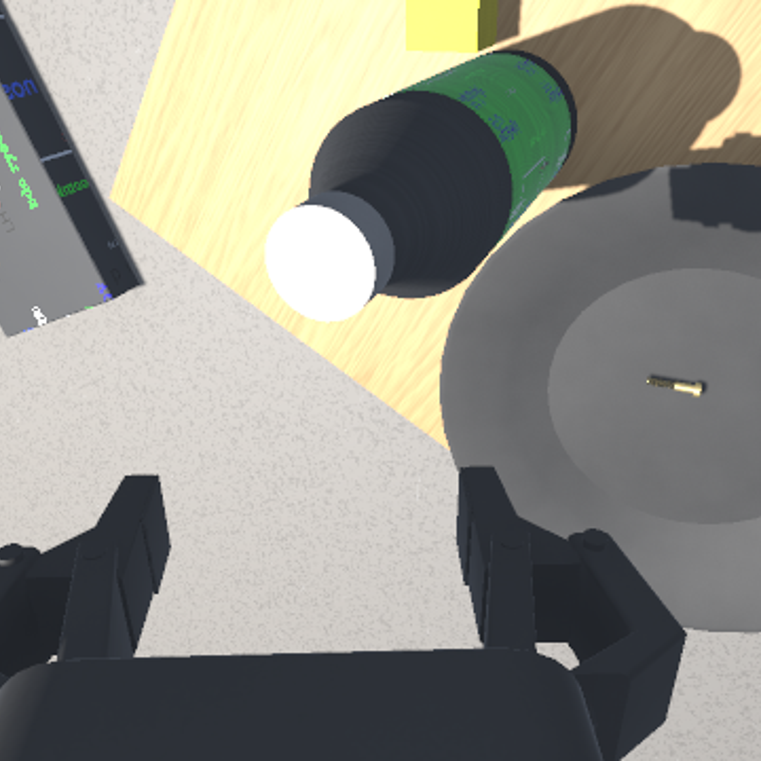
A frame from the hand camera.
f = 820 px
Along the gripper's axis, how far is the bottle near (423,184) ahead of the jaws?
0.074 meters

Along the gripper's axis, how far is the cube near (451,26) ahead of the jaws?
0.197 meters

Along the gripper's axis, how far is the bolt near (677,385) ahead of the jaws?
0.170 meters

